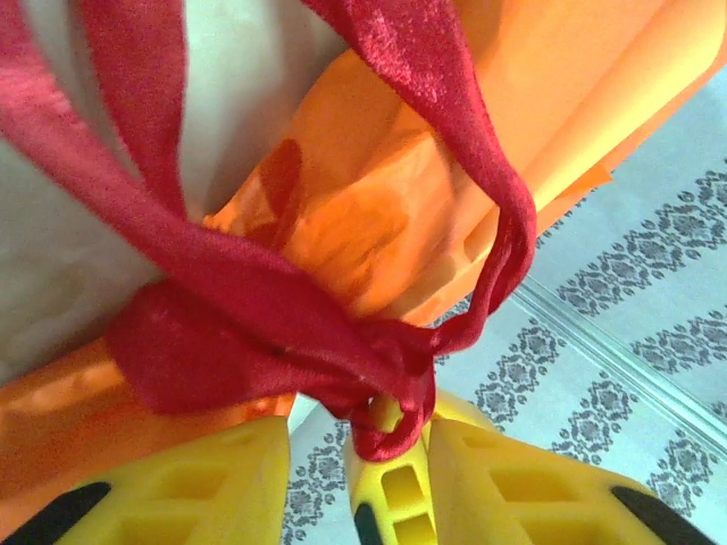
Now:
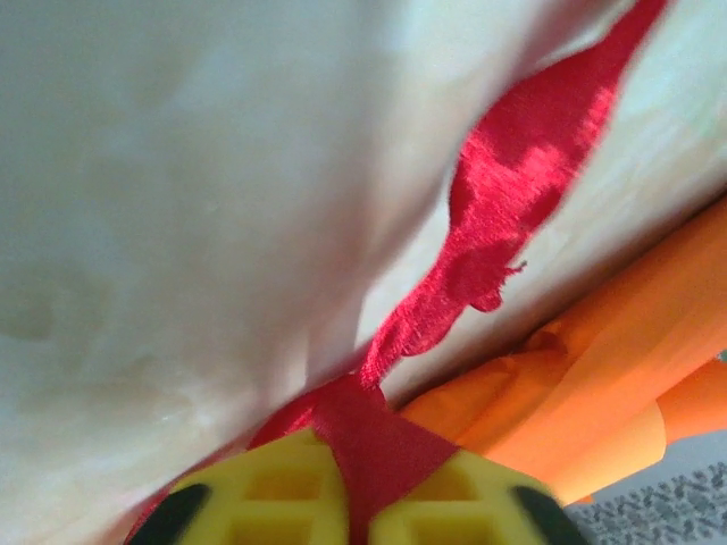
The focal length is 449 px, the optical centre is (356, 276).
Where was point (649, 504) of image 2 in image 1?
[633, 249]
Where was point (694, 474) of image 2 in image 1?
[679, 196]
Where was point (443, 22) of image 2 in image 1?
out of view
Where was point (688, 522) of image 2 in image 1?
[675, 250]
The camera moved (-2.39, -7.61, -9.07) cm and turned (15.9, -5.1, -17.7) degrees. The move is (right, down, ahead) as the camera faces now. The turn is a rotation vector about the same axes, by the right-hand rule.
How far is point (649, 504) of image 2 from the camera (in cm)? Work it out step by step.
Match in image 1: (633, 249)
Lens distortion: small
With the camera's turn undone = (633, 249) rotated by (-15.9, 5.1, 17.7) degrees = (682, 479)
Disparity in x = 682 − 649 = 33 px
Pixels from centre = 682 − 356 = 326 px
Depth = (focal length × move right − pixels from centre × move ahead) / disparity = (449 × (-2.39) − 326 × (-9.07)) / 33 = (-1073.11 − (-2956.82)) / 33 = 1883.71 / 33 = 57.1 cm
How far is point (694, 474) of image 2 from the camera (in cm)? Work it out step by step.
Match in image 1: (679, 196)
Lens distortion: small
With the camera's turn undone = (679, 196) rotated by (-15.9, 5.1, 17.7) degrees = (742, 437)
Disparity in x = 742 − 694 = 48 px
Pixels from centre = 742 − 356 = 386 px
Depth = (focal length × move right − pixels from centre × move ahead) / disparity = (449 × (-2.39) − 386 × (-9.07)) / 48 = (-1073.11 − (-3501.02)) / 48 = 2427.91 / 48 = 50.6 cm
